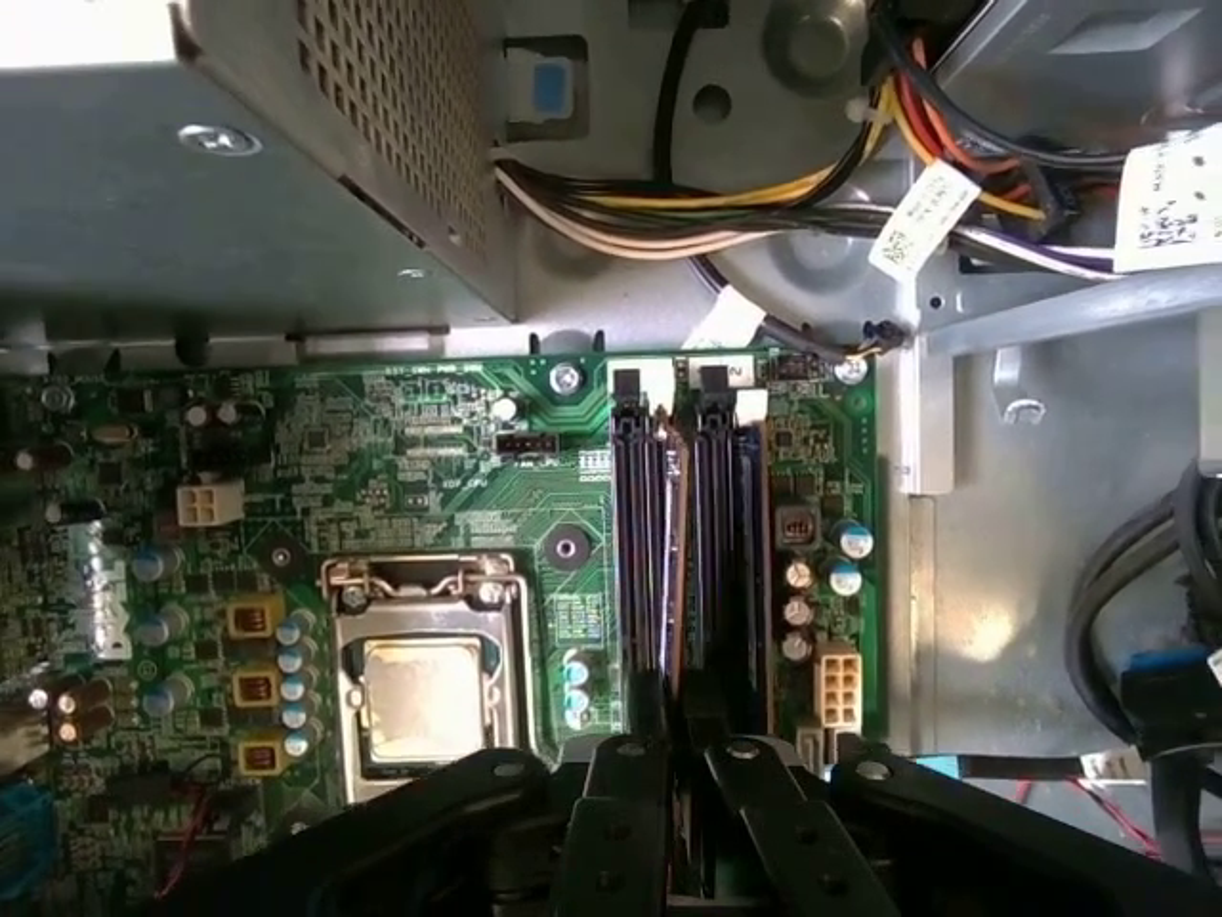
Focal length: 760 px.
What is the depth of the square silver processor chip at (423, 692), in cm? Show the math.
True size ≈ 3.3 cm
Endpoints: (421, 636), (427, 760)
Apparent size = √((427 − 421)² + (760 − 636)²) = 124 px
Depth = focal length × true size ÷ apparent size = 760 × 3.3 ÷ 124 = 20.2 cm
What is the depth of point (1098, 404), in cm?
20.8
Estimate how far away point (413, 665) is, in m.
0.194
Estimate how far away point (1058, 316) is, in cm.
13.0
